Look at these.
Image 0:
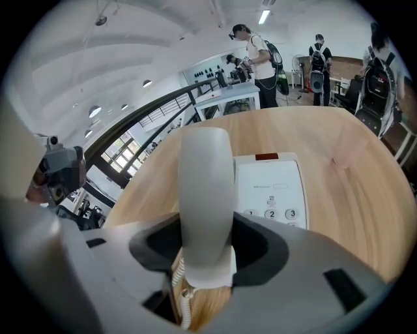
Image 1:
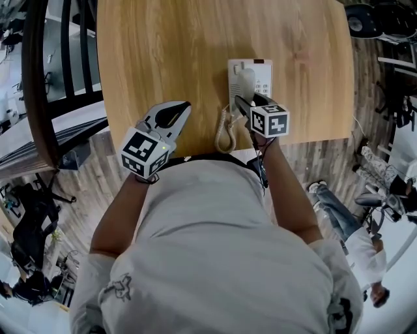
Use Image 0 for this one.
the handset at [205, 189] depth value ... 7.0 cm
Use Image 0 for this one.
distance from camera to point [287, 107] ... 38.8 cm
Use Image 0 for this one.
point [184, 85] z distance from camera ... 476.9 cm
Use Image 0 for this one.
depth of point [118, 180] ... 47.1 cm
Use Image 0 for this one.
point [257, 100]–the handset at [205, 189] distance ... 125.0 cm
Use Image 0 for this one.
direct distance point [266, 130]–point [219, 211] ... 36.4 cm
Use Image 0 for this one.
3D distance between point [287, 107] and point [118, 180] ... 104.2 cm
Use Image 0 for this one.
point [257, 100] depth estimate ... 91.2 cm
